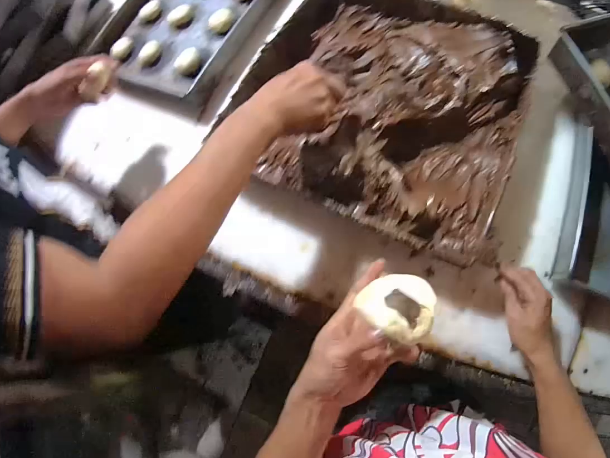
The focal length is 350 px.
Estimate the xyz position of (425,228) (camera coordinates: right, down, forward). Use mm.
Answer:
(151, 1, 419)

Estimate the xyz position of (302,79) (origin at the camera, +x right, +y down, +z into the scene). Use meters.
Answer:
(-0.007, -0.173, 0.382)

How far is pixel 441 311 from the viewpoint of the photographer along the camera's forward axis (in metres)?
0.450

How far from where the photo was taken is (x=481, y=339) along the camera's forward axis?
1.392 feet

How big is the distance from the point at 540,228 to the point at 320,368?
0.381 meters

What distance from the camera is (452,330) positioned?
438 mm

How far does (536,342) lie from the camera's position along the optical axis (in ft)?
1.083

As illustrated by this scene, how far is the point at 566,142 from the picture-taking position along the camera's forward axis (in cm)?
43.0

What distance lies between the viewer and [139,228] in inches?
11.12

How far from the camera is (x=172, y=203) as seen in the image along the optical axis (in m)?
0.296

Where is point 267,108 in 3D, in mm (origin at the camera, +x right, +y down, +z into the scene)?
(-43, -128, 358)

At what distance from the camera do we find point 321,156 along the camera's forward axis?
46.3cm

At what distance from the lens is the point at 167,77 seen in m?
0.624
